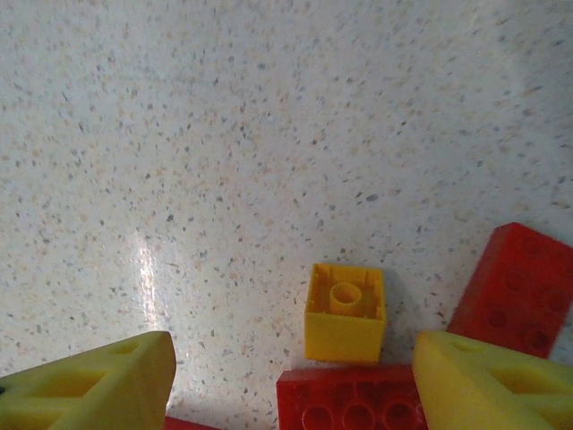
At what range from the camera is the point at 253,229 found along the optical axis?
178mm

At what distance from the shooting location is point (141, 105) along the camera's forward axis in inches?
7.88

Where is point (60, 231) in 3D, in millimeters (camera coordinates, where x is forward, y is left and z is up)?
(194, 127, -7)

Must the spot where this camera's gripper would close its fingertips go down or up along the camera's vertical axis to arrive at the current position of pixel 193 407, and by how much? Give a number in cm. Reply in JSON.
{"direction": "down", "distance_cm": 5.6}

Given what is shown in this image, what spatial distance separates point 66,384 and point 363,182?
0.466 ft

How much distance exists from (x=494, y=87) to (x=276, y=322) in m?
0.158

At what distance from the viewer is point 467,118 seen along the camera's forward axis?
172 mm

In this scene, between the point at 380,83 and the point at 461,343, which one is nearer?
the point at 461,343

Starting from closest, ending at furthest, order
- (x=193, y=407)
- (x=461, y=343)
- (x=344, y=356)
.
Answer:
(x=461, y=343) → (x=344, y=356) → (x=193, y=407)

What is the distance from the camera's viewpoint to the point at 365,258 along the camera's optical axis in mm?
168

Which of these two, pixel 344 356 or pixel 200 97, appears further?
pixel 200 97

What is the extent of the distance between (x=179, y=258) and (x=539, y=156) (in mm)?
183

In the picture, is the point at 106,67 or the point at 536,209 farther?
the point at 106,67

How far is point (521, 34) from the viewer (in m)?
0.175

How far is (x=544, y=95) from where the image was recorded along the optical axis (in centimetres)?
16.8

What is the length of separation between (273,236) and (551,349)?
0.405ft

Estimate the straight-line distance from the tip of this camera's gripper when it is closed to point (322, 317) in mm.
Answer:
45

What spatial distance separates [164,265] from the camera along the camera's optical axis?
18.2 centimetres

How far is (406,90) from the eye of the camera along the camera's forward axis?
179 millimetres

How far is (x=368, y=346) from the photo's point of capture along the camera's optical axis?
5.50 inches

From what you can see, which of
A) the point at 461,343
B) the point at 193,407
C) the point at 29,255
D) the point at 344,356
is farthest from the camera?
the point at 29,255

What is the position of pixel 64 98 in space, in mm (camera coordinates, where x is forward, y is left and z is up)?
(209, 134, 72)

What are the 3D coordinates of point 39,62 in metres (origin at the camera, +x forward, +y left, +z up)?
(0.216, 0.155, 0.097)

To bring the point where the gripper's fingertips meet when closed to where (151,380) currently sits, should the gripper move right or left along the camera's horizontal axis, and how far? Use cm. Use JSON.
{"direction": "left", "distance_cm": 3.2}

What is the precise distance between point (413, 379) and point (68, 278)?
0.179 meters

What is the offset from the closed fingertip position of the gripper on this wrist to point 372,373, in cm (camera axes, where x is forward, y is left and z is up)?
(5.3, -3.4, -3.0)

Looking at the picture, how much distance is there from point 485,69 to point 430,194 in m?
0.071
